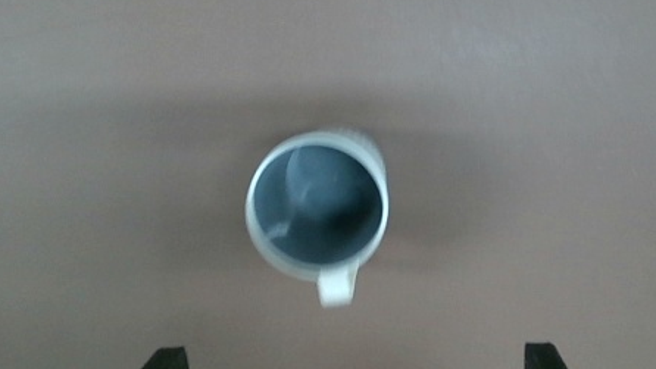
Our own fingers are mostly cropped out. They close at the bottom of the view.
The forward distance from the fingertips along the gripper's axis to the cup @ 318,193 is 10.1 inches.
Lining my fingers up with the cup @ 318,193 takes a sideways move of 1.7 inches left.
